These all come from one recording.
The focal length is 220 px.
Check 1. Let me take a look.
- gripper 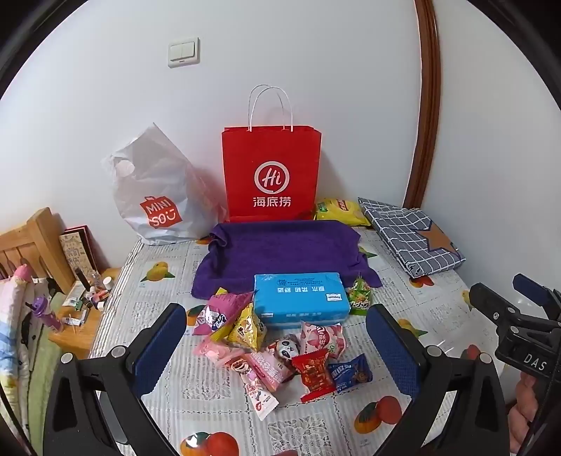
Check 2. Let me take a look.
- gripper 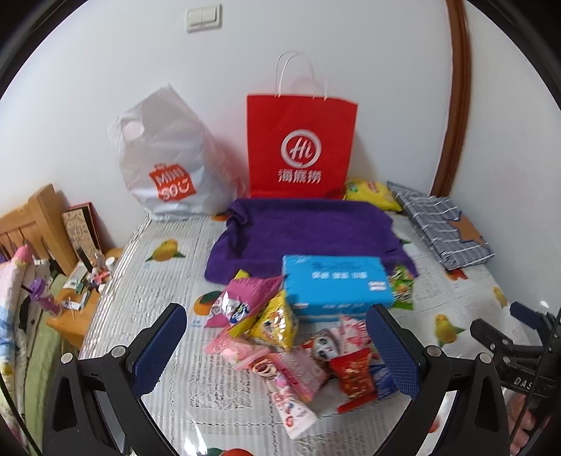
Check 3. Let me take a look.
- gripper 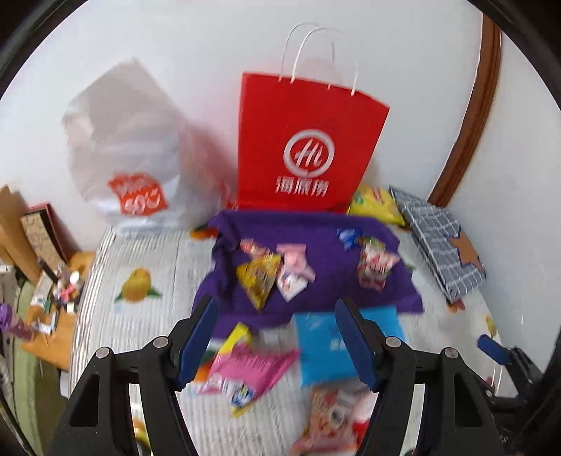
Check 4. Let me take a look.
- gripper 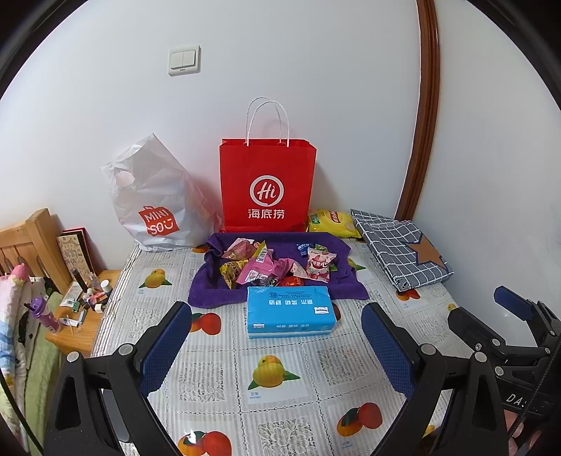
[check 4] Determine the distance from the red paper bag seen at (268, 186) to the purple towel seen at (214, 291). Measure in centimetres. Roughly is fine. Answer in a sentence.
The 3D distance between the red paper bag seen at (268, 186) and the purple towel seen at (214, 291) comes to 28cm.

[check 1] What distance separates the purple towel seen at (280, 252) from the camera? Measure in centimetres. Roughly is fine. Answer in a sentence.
Seen from the camera, the purple towel seen at (280, 252) lies at a depth of 51cm.

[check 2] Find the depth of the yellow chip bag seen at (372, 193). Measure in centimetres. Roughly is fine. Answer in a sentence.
The camera sees the yellow chip bag seen at (372, 193) at a depth of 52cm.

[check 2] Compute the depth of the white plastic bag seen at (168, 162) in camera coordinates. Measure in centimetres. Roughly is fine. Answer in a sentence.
The distance between the lens and the white plastic bag seen at (168, 162) is 36cm.

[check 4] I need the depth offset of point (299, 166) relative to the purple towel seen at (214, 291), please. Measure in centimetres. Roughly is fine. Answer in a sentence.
The distance from the camera to point (299, 166) exceeds that to the purple towel seen at (214, 291) by 8cm.

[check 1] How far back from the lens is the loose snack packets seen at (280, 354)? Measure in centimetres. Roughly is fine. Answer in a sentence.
In camera coordinates, the loose snack packets seen at (280, 354) has a depth of 27cm.

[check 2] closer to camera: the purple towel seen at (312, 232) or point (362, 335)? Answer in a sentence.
Between point (362, 335) and the purple towel seen at (312, 232), the nearer to the camera turns out to be point (362, 335).

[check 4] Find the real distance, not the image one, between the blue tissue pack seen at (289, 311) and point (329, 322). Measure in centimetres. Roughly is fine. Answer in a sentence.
A string stretched from the blue tissue pack seen at (289, 311) to point (329, 322) would measure 7cm.

